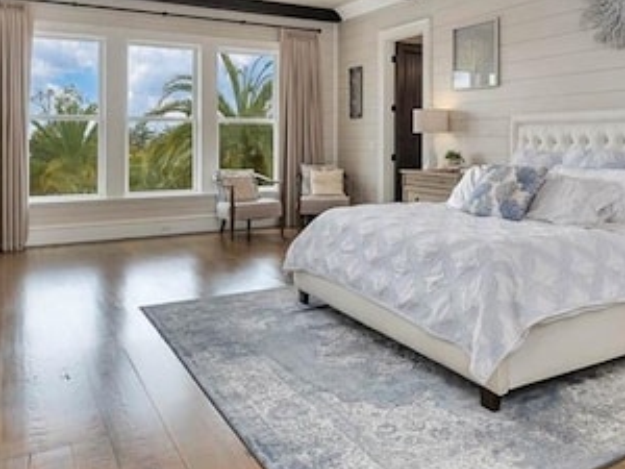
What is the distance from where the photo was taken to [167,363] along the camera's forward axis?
3282 mm

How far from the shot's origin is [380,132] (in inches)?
284

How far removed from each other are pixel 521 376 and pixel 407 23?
4.87 meters

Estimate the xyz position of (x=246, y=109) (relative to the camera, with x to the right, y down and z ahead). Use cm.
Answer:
(-81, -163, 786)

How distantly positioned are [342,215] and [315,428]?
1651 millimetres

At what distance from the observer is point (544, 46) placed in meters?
4.72

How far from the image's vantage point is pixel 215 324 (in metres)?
3.88

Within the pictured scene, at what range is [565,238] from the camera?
9.17 feet

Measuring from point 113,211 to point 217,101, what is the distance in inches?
71.1

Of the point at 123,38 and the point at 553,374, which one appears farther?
the point at 123,38

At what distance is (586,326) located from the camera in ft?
8.96

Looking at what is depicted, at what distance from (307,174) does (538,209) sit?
4.40 metres

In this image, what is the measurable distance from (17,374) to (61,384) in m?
0.30

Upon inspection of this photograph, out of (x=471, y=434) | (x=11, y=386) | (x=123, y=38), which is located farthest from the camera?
(x=123, y=38)

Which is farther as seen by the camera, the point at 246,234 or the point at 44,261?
the point at 246,234

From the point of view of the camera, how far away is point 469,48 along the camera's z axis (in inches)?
219

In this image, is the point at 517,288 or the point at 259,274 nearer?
the point at 517,288

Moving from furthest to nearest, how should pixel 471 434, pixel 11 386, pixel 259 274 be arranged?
1. pixel 259 274
2. pixel 11 386
3. pixel 471 434

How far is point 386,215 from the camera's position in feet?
12.1

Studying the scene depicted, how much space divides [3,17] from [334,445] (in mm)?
5960

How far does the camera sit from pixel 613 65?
13.6 feet

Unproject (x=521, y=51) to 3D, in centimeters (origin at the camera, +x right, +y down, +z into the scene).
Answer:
(181, -158, 496)

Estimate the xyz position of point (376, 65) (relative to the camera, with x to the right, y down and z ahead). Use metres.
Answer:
(0.79, -2.06, 7.19)
